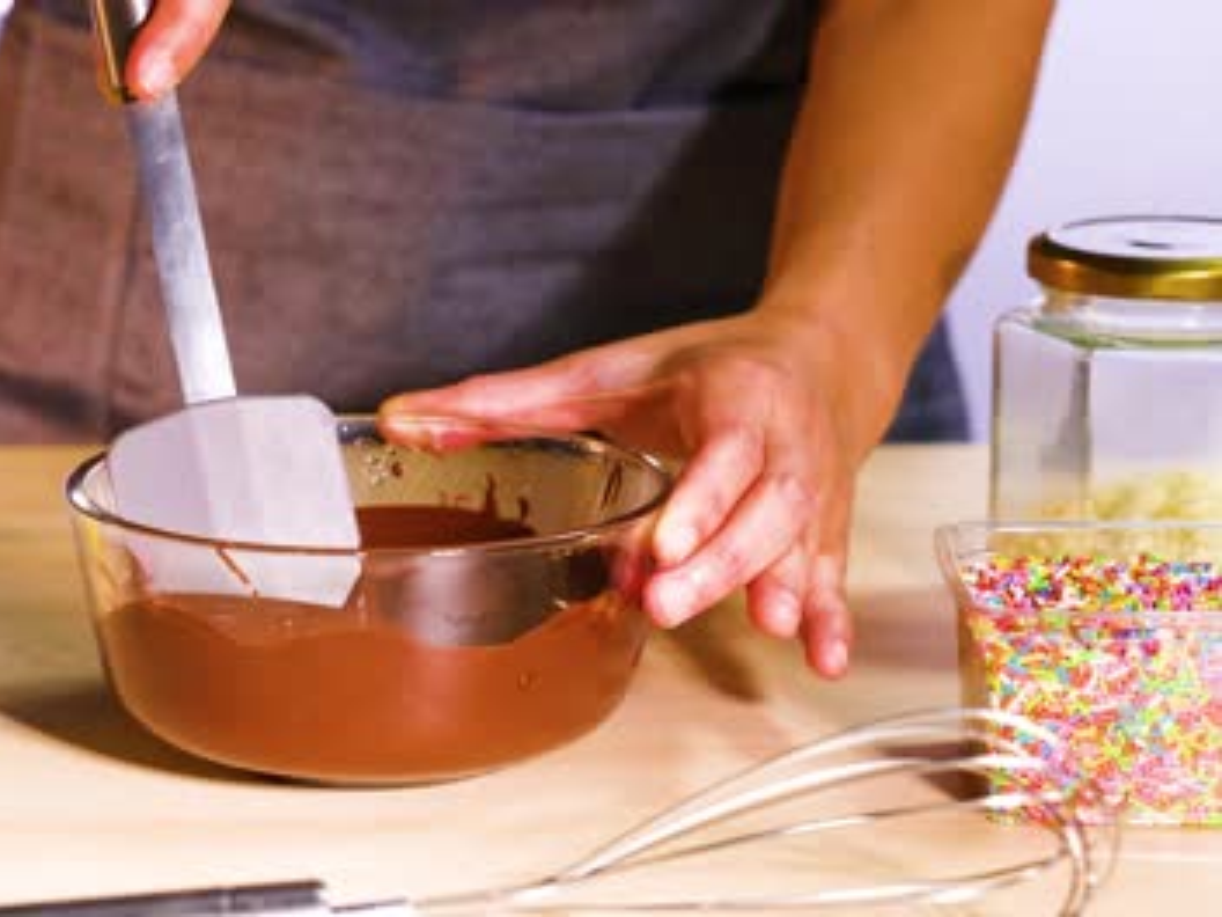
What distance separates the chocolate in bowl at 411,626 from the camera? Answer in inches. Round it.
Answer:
43
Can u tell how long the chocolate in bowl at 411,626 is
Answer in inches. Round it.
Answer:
6
